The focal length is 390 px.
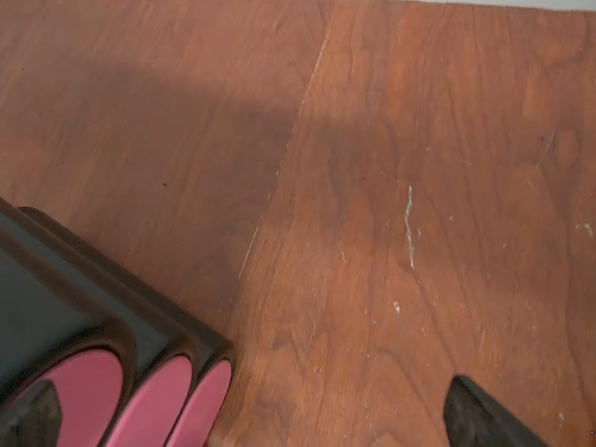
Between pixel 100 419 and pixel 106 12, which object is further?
pixel 106 12

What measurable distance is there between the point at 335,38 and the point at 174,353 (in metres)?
0.273

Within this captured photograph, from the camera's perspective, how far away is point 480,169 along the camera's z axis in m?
0.272

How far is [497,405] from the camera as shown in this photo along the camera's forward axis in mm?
92

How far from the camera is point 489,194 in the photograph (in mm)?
266

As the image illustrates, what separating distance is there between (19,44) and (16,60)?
23 mm

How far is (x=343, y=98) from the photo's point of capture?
0.306 metres

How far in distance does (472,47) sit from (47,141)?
1.250 ft

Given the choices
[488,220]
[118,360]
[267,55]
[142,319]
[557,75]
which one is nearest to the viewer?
[118,360]

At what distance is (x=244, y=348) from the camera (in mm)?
260

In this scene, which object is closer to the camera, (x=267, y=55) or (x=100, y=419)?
(x=100, y=419)

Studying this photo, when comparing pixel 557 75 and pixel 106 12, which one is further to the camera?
pixel 106 12

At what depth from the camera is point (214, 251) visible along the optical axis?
11.14 inches

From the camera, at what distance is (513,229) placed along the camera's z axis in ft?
0.844

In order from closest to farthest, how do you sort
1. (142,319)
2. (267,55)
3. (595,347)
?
(142,319)
(595,347)
(267,55)

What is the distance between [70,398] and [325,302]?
17.2cm

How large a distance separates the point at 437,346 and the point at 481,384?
2.7cm

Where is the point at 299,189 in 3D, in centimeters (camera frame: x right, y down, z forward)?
(-0.1, -2.5, 28.8)

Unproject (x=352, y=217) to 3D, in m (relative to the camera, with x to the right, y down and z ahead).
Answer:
(0.036, -0.005, 0.275)

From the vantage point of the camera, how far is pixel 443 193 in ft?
0.888

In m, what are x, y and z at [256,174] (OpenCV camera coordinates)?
(-0.034, -0.036, 0.297)

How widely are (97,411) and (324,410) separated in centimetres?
14.9

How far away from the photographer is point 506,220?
0.260 metres
